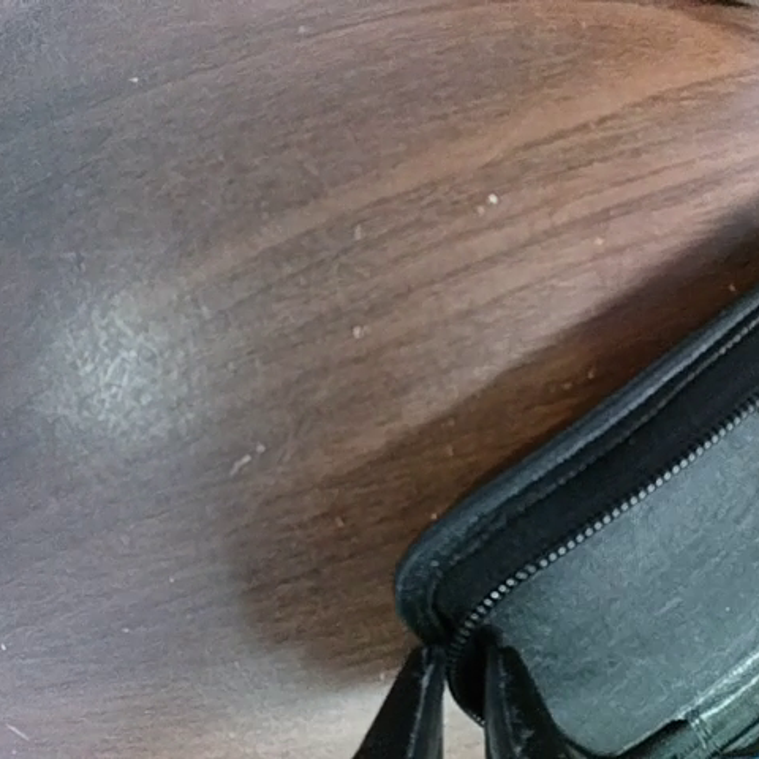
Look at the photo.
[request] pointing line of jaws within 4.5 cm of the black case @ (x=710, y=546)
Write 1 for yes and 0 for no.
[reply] 0
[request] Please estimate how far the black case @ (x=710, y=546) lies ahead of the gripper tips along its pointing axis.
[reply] approx. 23 mm
